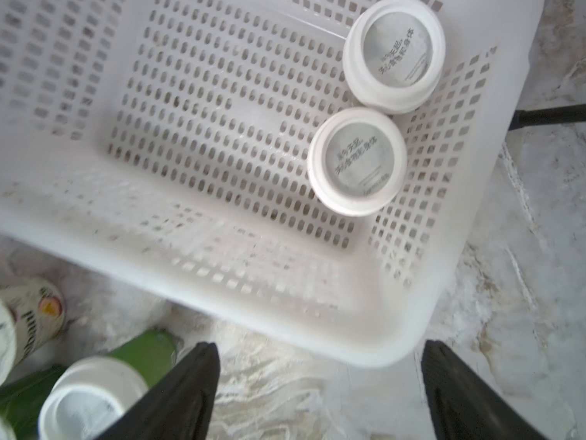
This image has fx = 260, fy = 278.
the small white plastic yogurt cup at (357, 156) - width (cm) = 6.8
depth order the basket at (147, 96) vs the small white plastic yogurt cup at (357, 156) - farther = basket
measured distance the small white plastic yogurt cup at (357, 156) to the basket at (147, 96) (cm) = 21.7
